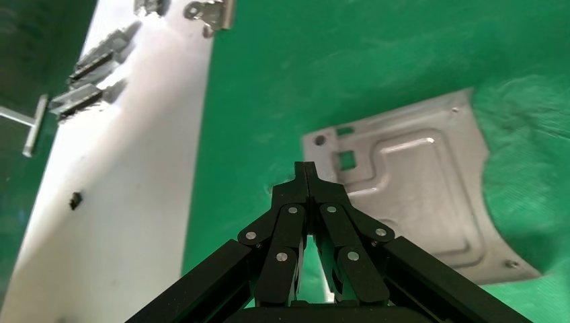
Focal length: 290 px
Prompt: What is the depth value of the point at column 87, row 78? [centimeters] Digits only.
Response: 57.5

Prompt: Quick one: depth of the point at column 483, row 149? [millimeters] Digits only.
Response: 204

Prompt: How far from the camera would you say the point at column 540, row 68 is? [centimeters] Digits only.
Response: 20.1

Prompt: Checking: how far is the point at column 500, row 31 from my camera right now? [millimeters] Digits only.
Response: 219

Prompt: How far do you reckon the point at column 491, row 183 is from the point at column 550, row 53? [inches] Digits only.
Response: 3.9

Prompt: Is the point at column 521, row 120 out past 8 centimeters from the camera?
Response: Yep

